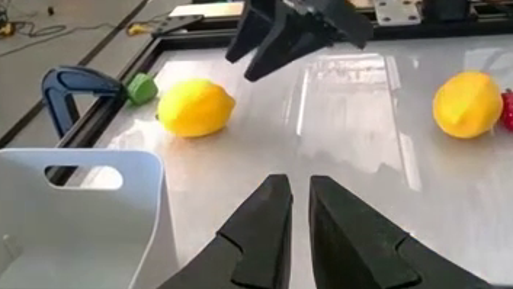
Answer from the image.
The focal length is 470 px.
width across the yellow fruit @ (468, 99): 0.052 m
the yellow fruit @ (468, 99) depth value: 0.366 m
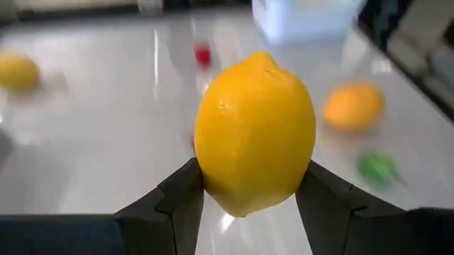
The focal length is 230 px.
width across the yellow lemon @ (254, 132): 0.048 m
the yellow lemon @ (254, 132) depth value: 0.078 m
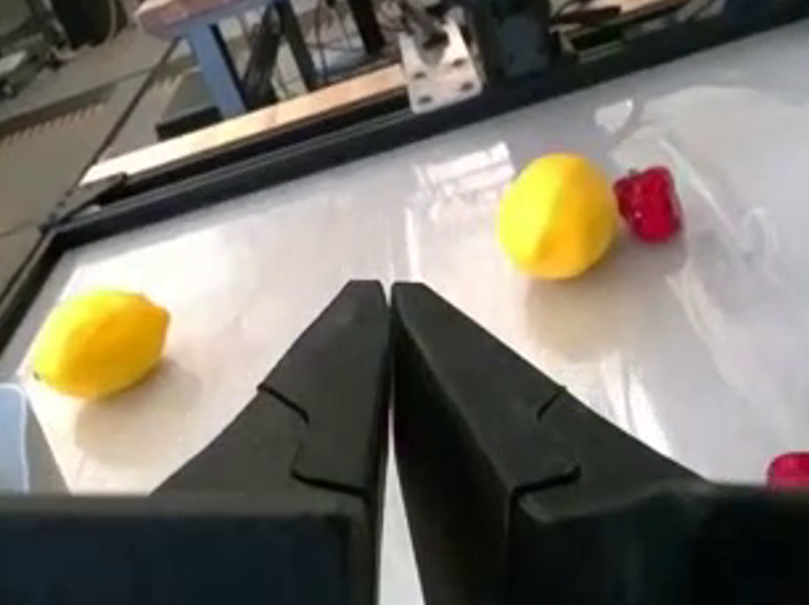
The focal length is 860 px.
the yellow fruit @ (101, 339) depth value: 0.423 m
